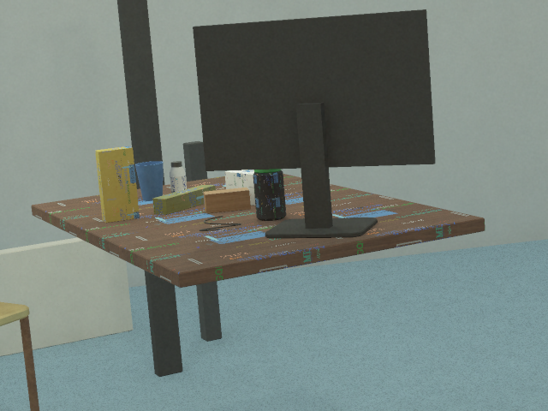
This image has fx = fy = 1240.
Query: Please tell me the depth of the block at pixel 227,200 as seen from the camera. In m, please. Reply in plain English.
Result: Estimated at 3.03 m.
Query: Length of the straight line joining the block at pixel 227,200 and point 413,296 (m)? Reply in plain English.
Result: 2.49 m or so.
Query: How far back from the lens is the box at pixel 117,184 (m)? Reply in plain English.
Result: Roughly 3.02 m from the viewpoint.
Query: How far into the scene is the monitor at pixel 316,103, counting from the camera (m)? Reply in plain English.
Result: I'd say 2.65 m.
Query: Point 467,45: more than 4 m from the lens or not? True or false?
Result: true
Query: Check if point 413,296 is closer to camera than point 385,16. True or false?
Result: false
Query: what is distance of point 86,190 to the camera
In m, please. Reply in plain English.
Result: Estimated at 5.89 m.
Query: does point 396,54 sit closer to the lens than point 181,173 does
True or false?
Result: true
